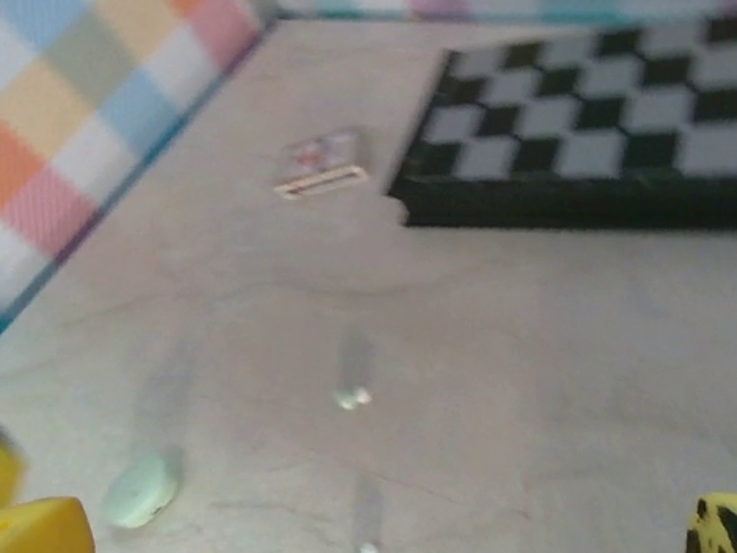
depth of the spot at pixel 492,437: 39.0 centimetres
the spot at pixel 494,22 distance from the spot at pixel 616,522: 55.3 centimetres
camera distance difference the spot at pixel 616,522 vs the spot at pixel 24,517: 25.0 centimetres
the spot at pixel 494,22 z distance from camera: 69.4 centimetres
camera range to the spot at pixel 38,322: 69.7 centimetres
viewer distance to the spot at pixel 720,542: 8.3 centimetres
